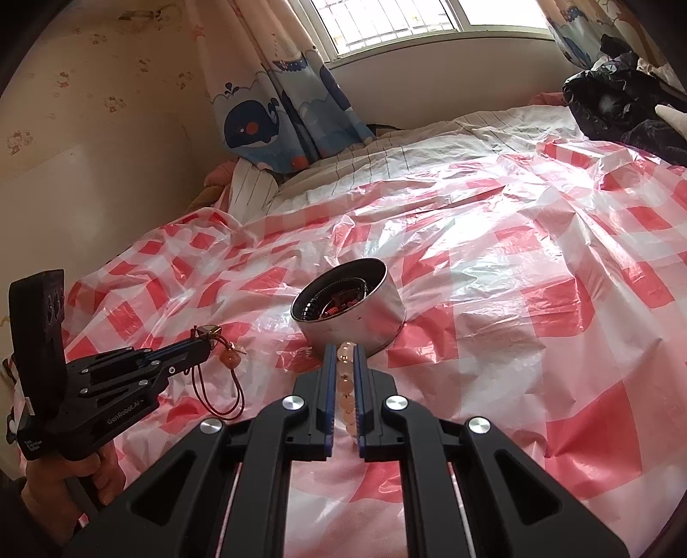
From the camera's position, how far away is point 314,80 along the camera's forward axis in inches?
30.71

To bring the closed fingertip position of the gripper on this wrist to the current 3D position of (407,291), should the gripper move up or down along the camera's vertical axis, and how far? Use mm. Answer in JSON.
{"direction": "up", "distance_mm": 33}

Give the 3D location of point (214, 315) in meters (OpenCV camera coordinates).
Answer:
(-0.171, 0.036, 0.314)

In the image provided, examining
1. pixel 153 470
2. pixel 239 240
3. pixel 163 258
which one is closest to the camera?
pixel 153 470

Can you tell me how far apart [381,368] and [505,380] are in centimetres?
9.4

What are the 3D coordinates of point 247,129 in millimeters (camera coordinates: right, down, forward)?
(-394, -638, 878)

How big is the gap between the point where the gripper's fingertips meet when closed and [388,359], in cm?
7.9

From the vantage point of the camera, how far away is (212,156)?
3.633ft

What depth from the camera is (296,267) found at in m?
0.369

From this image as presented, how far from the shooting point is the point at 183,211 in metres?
1.029

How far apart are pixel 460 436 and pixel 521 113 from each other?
3.282 feet

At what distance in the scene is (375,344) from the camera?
8.50 inches

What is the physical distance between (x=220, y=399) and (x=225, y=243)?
510 millimetres

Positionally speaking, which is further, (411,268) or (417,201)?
(417,201)

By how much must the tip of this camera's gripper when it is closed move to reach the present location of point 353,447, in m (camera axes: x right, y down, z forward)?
(0.004, 0.071, 0.026)

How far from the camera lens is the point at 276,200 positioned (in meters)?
0.831

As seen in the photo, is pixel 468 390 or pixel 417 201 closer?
pixel 468 390

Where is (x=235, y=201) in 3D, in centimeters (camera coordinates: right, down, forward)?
(-33.2, -26.2, 72.1)

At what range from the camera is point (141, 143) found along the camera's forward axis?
79.0cm

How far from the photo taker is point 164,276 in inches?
18.64

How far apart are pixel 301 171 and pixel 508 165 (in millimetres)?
749

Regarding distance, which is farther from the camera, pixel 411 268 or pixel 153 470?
pixel 411 268

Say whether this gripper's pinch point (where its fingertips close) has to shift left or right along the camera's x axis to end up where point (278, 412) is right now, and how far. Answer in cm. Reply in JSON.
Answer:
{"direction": "left", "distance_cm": 2.1}

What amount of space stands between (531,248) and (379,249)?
19.4 cm

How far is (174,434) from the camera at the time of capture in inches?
7.28

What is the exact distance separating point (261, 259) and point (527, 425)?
420mm

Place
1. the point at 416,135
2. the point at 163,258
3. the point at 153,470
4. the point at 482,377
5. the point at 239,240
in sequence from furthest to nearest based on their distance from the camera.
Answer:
the point at 416,135, the point at 239,240, the point at 163,258, the point at 482,377, the point at 153,470
